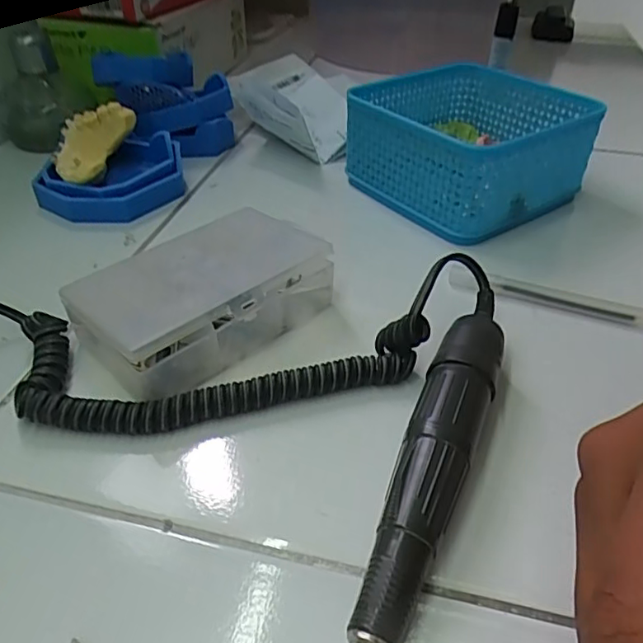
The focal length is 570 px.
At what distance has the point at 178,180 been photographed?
1.291 feet

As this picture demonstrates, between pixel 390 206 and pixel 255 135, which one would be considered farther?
pixel 255 135

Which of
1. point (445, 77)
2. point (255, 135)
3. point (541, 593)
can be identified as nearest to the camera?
point (541, 593)

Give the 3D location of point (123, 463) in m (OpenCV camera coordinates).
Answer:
(-0.080, 0.057, 0.228)

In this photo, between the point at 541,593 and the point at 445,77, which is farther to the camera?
the point at 445,77

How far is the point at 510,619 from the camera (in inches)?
7.24

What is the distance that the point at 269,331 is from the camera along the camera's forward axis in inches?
11.14

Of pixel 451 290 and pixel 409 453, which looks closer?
pixel 409 453

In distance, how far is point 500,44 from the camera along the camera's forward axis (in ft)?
1.704

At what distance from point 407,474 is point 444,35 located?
0.608m

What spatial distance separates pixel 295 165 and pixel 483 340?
0.248m

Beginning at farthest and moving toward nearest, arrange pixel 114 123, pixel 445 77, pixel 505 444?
pixel 445 77 > pixel 114 123 > pixel 505 444

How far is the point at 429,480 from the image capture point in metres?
0.196

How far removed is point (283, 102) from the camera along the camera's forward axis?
41.1 centimetres

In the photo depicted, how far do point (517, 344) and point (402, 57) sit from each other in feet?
1.859

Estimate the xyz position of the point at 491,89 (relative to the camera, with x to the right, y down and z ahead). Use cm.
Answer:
(13.0, -17.7, 43.2)

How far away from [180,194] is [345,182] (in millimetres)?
119

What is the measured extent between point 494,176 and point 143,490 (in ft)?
0.823

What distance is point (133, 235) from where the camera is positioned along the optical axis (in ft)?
1.181

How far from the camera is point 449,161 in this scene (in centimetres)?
32.6

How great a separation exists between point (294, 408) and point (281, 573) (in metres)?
0.073

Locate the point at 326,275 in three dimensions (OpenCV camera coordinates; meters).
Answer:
(0.003, -0.024, 0.292)

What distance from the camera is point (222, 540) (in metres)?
0.205
